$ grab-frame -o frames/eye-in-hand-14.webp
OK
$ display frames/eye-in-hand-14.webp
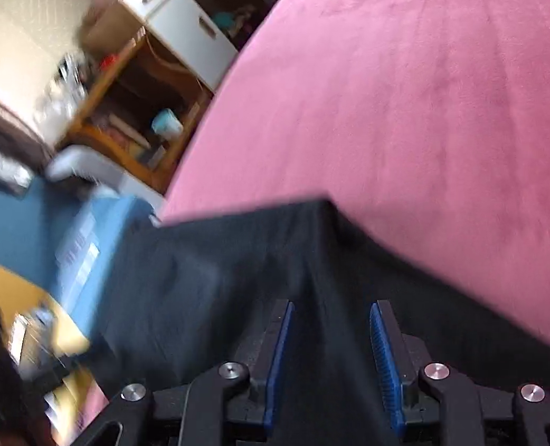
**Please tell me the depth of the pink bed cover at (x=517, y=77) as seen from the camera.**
The depth is 19.4 centimetres.

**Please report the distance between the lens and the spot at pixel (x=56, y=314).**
Somewhere near 85.7 centimetres.

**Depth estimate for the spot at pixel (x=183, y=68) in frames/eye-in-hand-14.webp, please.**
Around 127.4 centimetres.

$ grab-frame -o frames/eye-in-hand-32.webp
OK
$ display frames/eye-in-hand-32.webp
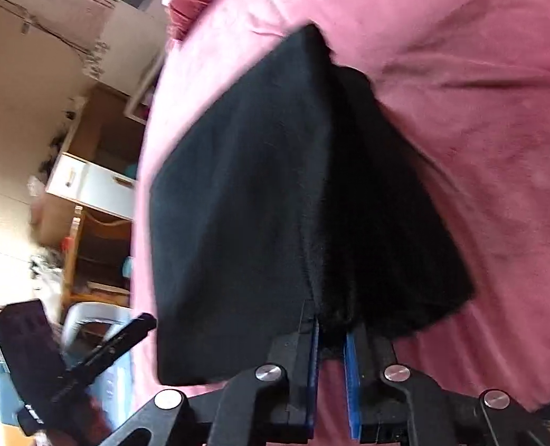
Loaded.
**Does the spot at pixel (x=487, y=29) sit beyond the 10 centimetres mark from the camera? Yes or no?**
Yes

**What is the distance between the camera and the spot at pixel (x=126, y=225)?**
Depth: 157.2 centimetres.

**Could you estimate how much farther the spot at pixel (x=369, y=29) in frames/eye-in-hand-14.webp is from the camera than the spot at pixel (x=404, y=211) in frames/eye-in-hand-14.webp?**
The spot at pixel (x=369, y=29) in frames/eye-in-hand-14.webp is farther by 12.6 centimetres.

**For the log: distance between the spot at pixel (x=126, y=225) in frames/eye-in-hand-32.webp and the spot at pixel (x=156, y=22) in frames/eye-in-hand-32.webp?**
roughly 118.5 centimetres

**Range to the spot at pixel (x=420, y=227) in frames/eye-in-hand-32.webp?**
It's roughly 14.1 centimetres from the lens.

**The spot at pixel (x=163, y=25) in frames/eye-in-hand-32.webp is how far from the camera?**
Roughly 159.8 centimetres.

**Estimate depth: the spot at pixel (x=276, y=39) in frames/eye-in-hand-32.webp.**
40.5 centimetres.

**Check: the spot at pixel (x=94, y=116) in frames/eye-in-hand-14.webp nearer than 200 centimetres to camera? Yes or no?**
Yes

